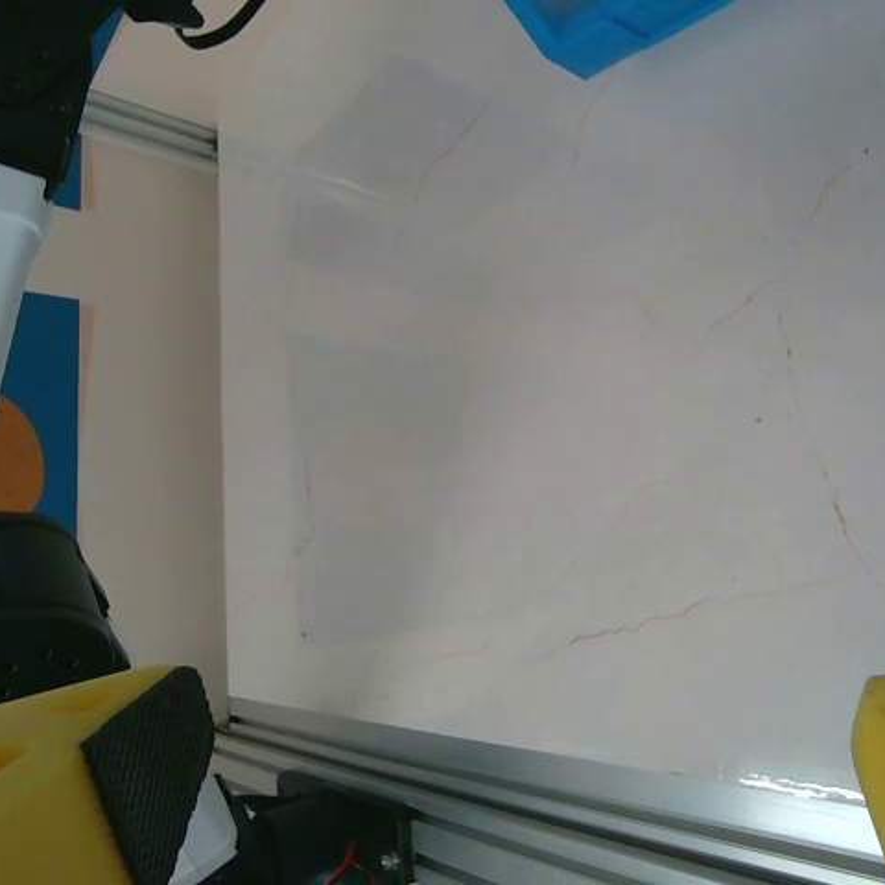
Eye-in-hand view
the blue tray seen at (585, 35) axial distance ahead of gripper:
0.342 m
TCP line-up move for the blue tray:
0.028 m right, 0.092 m up
